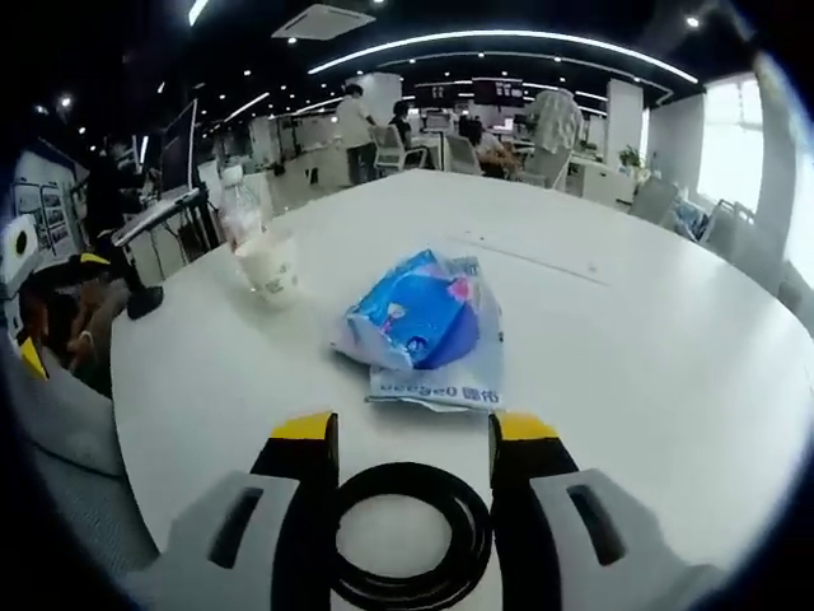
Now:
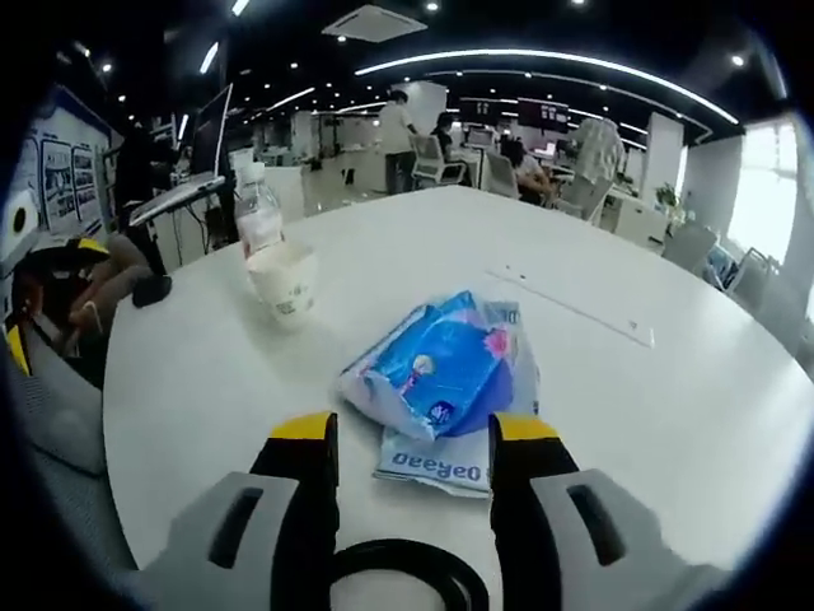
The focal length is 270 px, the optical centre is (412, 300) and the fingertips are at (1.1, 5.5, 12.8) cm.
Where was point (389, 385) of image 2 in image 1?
[370, 324]
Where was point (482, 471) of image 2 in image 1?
[458, 389]
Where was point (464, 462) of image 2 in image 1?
[442, 385]
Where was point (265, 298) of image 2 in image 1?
[255, 281]
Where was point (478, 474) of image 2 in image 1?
[455, 391]
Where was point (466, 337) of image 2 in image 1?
[431, 287]
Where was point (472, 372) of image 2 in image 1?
[440, 313]
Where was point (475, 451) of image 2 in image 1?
[450, 375]
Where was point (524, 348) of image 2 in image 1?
[486, 294]
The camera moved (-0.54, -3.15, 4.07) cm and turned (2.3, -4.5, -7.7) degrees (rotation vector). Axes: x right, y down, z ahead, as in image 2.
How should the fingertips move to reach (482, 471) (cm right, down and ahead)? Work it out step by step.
In image 1: (458, 389)
Lens distortion: too large to triangulate
Depth: about 14.2 cm
Right of the camera: about 4.5 cm
Down from the camera: about 10.9 cm
From the fingertips = (right, down, depth) - fingertips = (4.5, 10.9, 14.2) - (1.1, 5.5, 12.8) = (3.4, 5.4, 1.4) cm
If I closed now, would that point be between the fingertips? no
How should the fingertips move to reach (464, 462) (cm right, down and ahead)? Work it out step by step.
In image 1: (442, 385)
Lens distortion: too large to triangulate
Depth: about 14.9 cm
Right of the camera: about 3.4 cm
Down from the camera: about 10.5 cm
From the fingertips = (right, down, depth) - fingertips = (3.4, 10.5, 14.9) - (1.1, 5.5, 12.8) = (2.3, 5.0, 2.1) cm
If I closed now, would that point be between the fingertips? no
